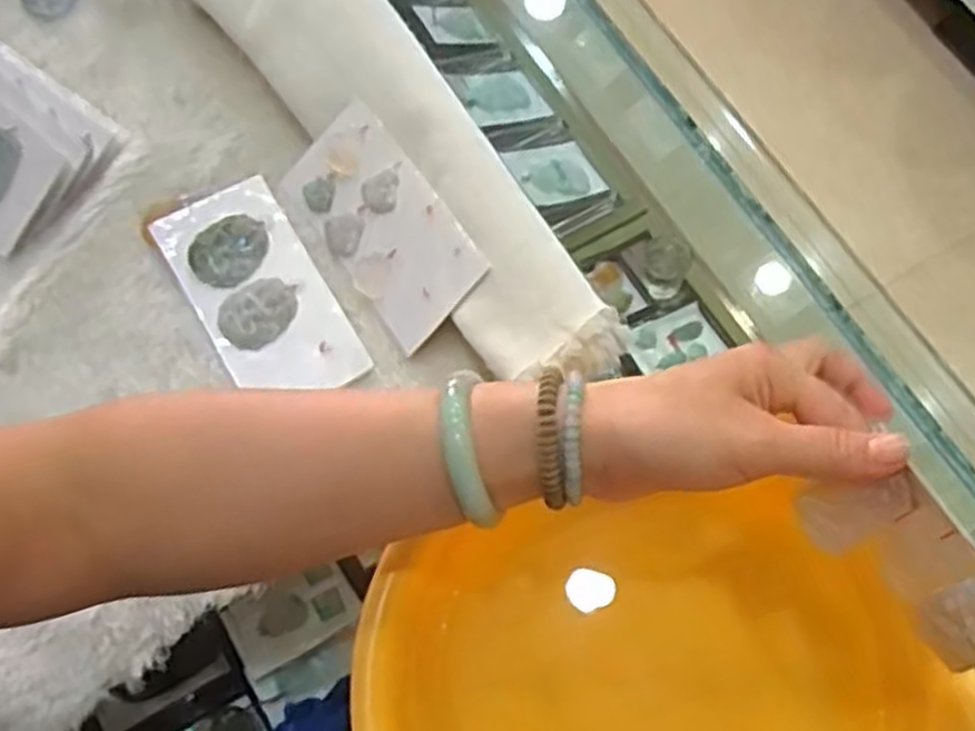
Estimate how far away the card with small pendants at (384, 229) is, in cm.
53.9
